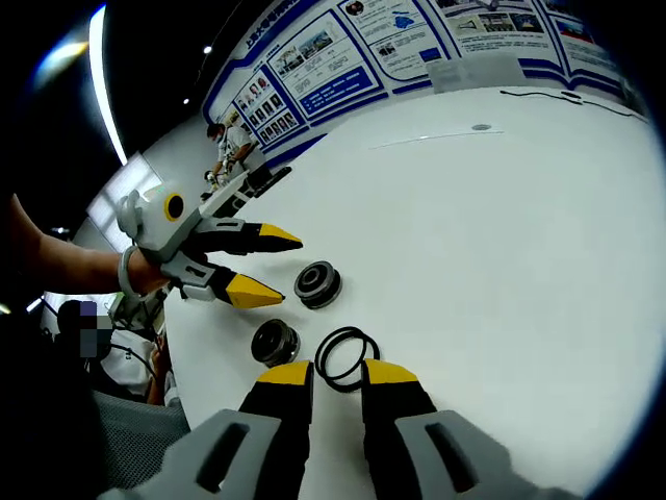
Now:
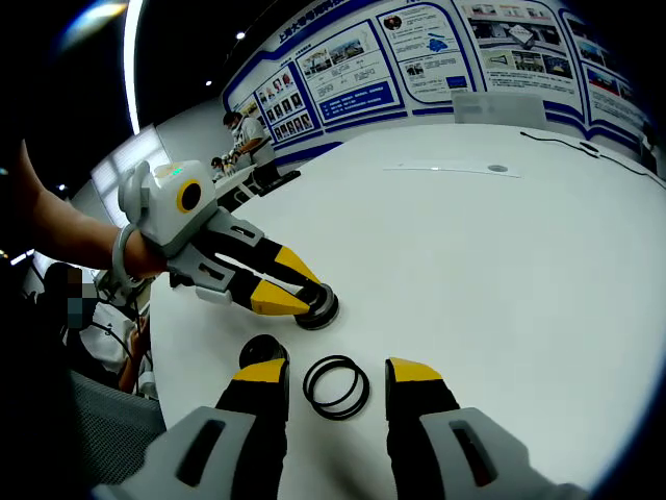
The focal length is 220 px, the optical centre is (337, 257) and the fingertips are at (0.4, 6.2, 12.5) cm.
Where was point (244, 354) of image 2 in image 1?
[255, 342]
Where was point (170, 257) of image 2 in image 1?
[164, 262]
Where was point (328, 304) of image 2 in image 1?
[329, 279]
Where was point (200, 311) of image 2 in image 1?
[210, 315]
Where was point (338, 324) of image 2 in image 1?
[344, 297]
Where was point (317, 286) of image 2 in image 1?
[317, 265]
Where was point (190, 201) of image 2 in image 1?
[176, 211]
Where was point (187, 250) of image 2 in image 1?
[177, 256]
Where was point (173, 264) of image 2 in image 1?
[165, 268]
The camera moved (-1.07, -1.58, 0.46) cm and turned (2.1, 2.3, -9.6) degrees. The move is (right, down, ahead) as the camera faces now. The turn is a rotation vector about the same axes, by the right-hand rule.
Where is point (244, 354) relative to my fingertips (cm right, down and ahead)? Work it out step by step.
Same point in image 1: (255, 342)
Lens distortion: too large to triangulate
Estimated depth ≈ 16.2 cm
Right of the camera ≈ -7.9 cm
Down from the camera ≈ 8.3 cm
Offset = (right, down, depth) - fingertips = (-7.9, 8.3, 16.2) - (0.4, 6.2, 12.5) = (-8.3, 2.1, 3.7) cm
Between the fingers? no
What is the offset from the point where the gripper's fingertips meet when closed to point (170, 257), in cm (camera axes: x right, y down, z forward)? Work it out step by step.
Same point in image 1: (164, 262)
Lens distortion: too large to triangulate
Estimated depth ≈ 14.9 cm
Right of the camera ≈ -14.3 cm
Down from the camera ≈ 0.1 cm
Offset = (right, down, depth) - fingertips = (-14.3, 0.1, 14.9) - (0.4, 6.2, 12.5) = (-14.7, -6.1, 2.4) cm
Between the fingers? no
